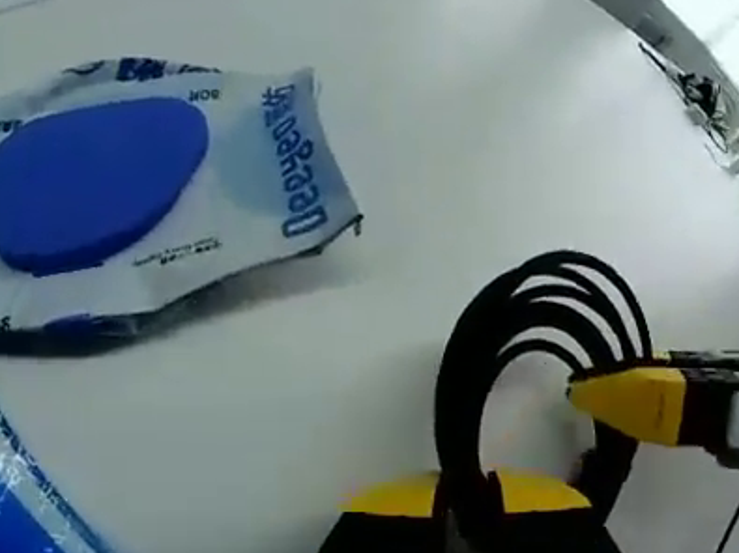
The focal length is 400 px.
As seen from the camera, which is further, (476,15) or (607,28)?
(607,28)

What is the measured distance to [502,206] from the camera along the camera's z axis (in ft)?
0.664

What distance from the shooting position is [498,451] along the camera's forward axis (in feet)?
0.458

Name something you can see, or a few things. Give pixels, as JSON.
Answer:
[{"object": "coiled black cable", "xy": [517, 344]}, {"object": "white wipes pack", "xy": [120, 191]}]

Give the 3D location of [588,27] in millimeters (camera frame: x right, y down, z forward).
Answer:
(356, -464, 527)

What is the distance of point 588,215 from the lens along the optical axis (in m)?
0.234

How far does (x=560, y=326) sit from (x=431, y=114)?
142 millimetres

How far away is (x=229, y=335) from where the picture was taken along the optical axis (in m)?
0.128

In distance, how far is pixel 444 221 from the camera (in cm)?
18.2

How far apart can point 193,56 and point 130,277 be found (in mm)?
132

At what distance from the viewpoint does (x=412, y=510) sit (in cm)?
7.9

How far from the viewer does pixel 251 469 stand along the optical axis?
11.1 centimetres

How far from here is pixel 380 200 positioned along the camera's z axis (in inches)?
6.88

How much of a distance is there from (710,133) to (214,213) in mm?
1141

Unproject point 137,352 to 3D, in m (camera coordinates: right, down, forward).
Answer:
(-0.079, 0.023, 0.114)

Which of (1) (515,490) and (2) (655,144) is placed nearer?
(1) (515,490)

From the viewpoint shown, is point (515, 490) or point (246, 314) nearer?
point (515, 490)
